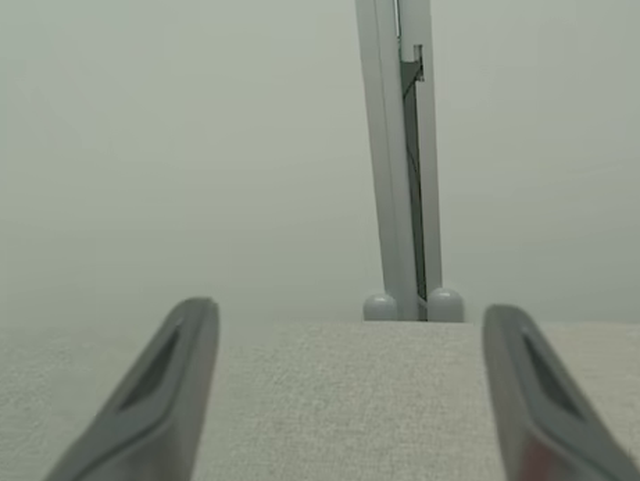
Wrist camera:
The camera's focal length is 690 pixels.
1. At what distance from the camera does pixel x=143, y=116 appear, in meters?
0.74 meters
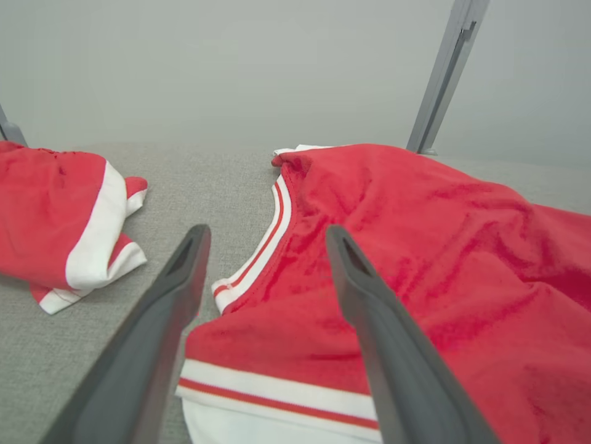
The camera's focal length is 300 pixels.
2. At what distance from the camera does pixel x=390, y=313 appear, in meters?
0.07 meters
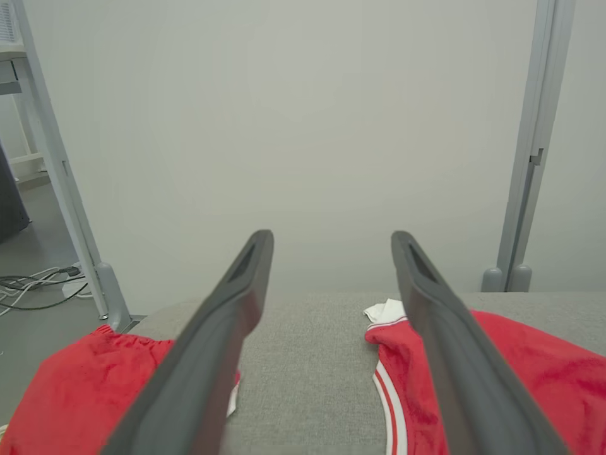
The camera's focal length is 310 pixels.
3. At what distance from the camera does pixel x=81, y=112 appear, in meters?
0.70 meters
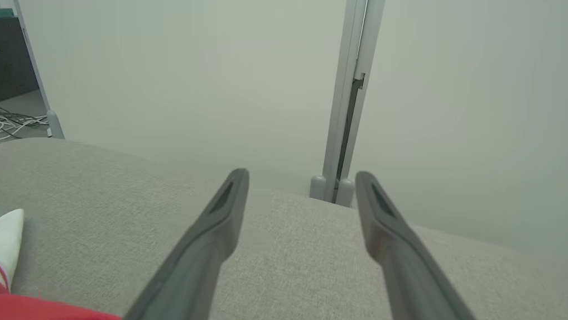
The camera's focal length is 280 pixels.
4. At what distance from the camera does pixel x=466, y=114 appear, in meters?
0.51 meters
